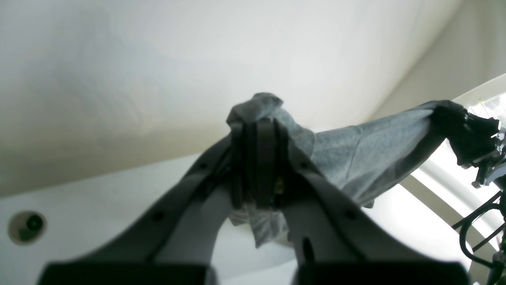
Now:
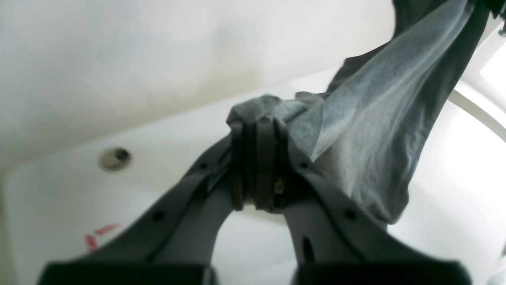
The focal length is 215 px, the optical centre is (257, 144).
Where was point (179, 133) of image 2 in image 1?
[118, 195]
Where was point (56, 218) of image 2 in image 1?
out of view
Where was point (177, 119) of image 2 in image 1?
[120, 176]
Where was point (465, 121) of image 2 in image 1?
[408, 200]
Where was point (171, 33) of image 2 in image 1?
[128, 89]
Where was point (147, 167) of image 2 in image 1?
[64, 242]
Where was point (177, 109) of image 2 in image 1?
[121, 164]
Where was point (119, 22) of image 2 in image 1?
[62, 71]
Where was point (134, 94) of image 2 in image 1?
[67, 147]
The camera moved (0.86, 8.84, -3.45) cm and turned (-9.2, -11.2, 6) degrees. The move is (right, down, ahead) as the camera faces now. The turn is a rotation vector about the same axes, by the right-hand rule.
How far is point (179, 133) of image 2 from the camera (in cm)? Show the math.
Match in image 1: (118, 195)
Lens distortion: small
With the camera's turn undone = (118, 195) rotated by (9.2, 11.2, -6) degrees = (178, 167)
Disparity in y = 167 - 133 = 34 px
Pixels from centre = 167 - 144 = 23 px
Depth = (focal length · move down - pixels from centre · move ahead) / disparity = (215 · 8.84 - 23 · (-3.45)) / 34 = (1900.6 - (-79.35)) / 34 = 1979.95 / 34 = 58.2 cm
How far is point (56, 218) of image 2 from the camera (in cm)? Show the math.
Match in image 1: out of view, so can't triangulate
Estimated depth ≈ 41.9 cm
